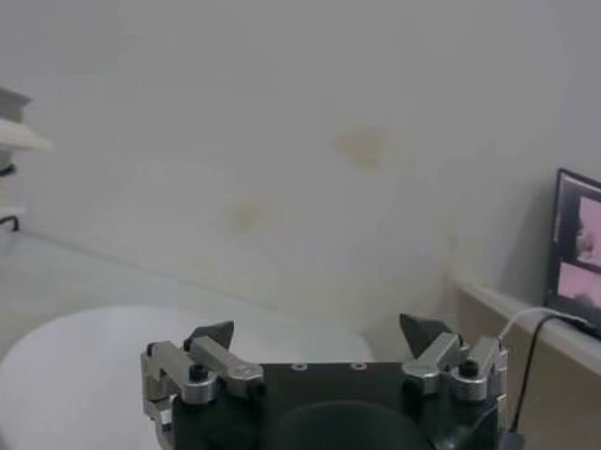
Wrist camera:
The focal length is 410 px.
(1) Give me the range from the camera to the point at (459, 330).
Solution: 76.7 cm.
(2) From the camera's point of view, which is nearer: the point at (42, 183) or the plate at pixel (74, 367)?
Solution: The plate at pixel (74, 367).
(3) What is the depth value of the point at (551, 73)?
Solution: 72.5 cm.
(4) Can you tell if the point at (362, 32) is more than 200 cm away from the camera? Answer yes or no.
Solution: No.
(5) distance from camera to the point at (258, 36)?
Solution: 66.6 cm.
